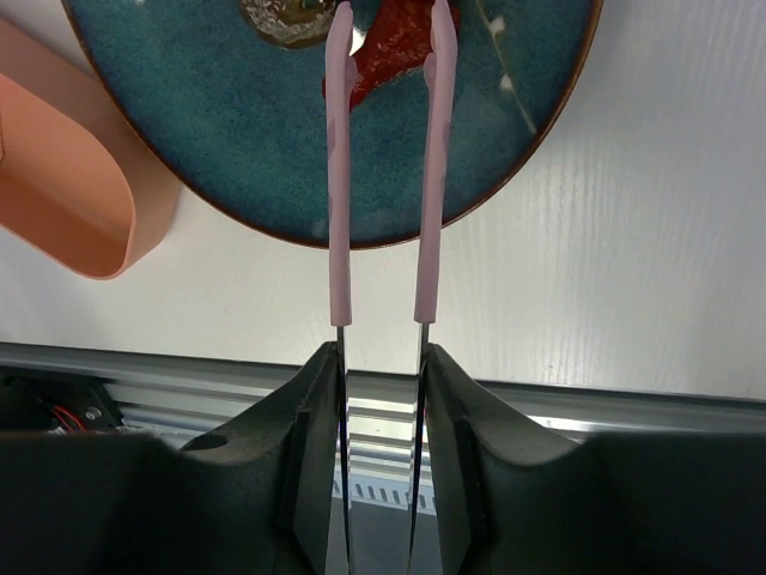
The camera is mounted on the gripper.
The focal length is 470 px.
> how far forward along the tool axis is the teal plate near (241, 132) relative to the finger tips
about 122 millimeters
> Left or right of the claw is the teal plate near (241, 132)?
left
